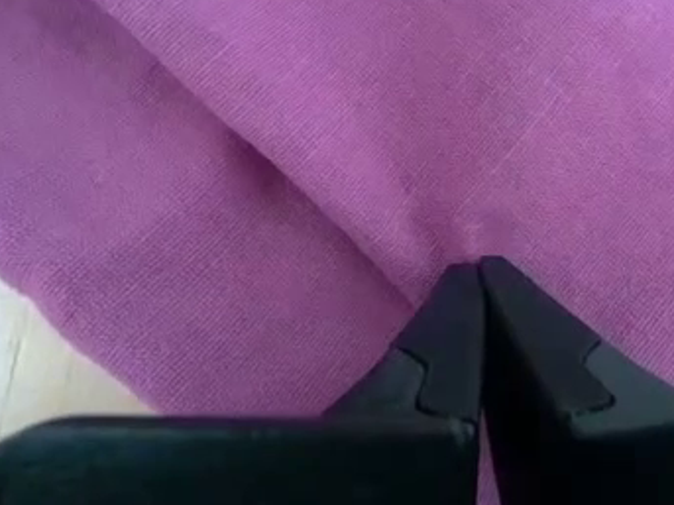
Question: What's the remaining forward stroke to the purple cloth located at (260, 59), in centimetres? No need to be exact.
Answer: Approx. 1 centimetre

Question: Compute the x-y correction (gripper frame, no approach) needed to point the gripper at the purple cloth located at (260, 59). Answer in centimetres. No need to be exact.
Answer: Left: 4 centimetres and up: 4 centimetres

